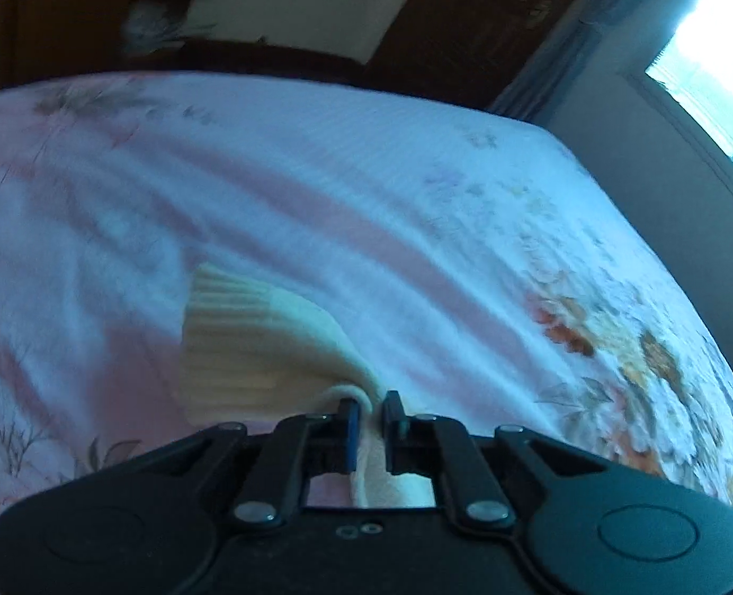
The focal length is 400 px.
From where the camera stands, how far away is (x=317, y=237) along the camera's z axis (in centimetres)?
25.2

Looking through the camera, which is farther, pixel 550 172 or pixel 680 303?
pixel 680 303

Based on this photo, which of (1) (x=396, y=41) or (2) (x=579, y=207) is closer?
(2) (x=579, y=207)

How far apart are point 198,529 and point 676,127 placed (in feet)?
6.334

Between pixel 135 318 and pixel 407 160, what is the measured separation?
299 mm

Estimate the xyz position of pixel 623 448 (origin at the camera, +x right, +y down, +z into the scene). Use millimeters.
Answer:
(227, 133, 277)

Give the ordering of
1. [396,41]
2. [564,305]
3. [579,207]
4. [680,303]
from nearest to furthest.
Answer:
1. [564,305]
2. [579,207]
3. [680,303]
4. [396,41]

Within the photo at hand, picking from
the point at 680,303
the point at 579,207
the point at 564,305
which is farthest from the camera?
the point at 680,303

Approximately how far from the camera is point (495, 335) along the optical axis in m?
0.279

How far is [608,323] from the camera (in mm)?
403

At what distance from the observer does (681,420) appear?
1.222ft

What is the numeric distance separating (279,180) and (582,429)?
0.978 ft

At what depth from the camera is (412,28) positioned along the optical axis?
6.075ft

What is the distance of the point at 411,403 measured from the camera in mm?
210

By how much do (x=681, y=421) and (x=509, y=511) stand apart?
51.0 cm

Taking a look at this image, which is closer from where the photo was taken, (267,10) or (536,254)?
(536,254)

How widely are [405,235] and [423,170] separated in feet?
0.401

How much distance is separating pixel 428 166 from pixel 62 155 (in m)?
0.337

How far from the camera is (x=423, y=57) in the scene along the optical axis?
1.850 meters

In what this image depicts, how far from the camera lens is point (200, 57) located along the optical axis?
1438mm

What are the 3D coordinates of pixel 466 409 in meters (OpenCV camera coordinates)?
(0.060, 0.068, 0.227)

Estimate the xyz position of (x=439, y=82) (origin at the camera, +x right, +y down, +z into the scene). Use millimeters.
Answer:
(378, -1126, 1814)

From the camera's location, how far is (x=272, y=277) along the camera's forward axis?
0.216 meters
